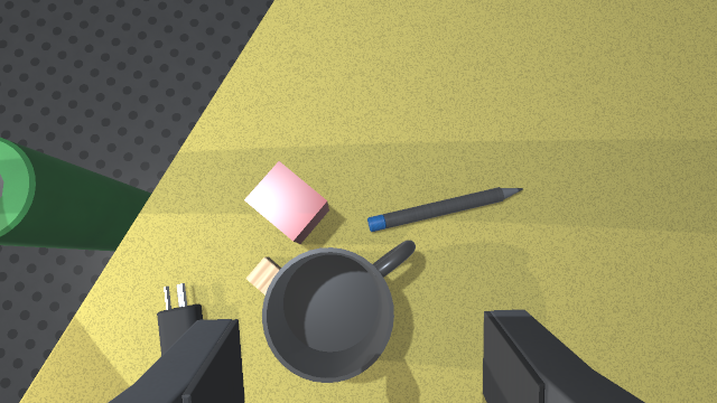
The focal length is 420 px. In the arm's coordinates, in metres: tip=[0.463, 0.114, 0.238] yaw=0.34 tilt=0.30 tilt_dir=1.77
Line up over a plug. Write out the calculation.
Plug: pixel (176, 318)
Where the gripper would land: (347, 292)
Error right in the picture ≈ -0.133 m
Error up in the picture ≈ -0.013 m
Picture right, in the arm's axes = (cos(yaw), sin(yaw)) = (cos(0.34), sin(0.34)) = (0.943, 0.333)
Picture up, in the arm's axes = (-sin(yaw), cos(yaw)) = (-0.333, 0.943)
Move = error right × picture right + error up × picture up = -0.133 × (0.943, 0.333) + (-0.013) × (-0.333, 0.943) = (-0.121, -0.057) m
Target = tip + move = (0.463, 0.114) + (-0.121, -0.057) = (0.342, 0.057) m
Length of the move = √((-0.121)² + (-0.057)²) = 0.134 m
Lined up before the move (within 0.02 m)? 0.134 ≥ 0.02, so no
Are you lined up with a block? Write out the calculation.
Block: pixel (263, 274)
Where the gripper would land: (347, 292)
Error right in the picture ≈ -0.066 m
Error up in the picture ≈ 0.017 m
Picture right, in the arm's axes = (cos(yaw), sin(yaw)) = (cos(0.34), sin(0.34)) = (0.943, 0.333)
Picture up, in the arm's axes = (-sin(yaw), cos(yaw)) = (-0.333, 0.943)
Move = error right × picture right + error up × picture up = -0.066 × (0.943, 0.333) + 0.017 × (-0.333, 0.943) = (-0.068, -0.006) m
Target = tip + move = (0.463, 0.114) + (-0.068, -0.006) = (0.395, 0.108) m
Length of the move = √((-0.068)² + (-0.006)²) = 0.068 m
Lined up (within 0.02 m)? 0.068 ≥ 0.02, so no
